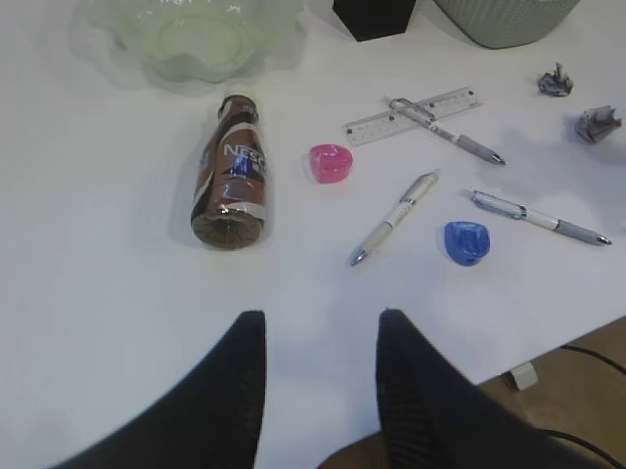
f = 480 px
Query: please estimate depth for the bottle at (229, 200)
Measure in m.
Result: 0.368 meters from the camera.
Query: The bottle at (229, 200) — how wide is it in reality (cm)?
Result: Something like 5.2 centimeters.
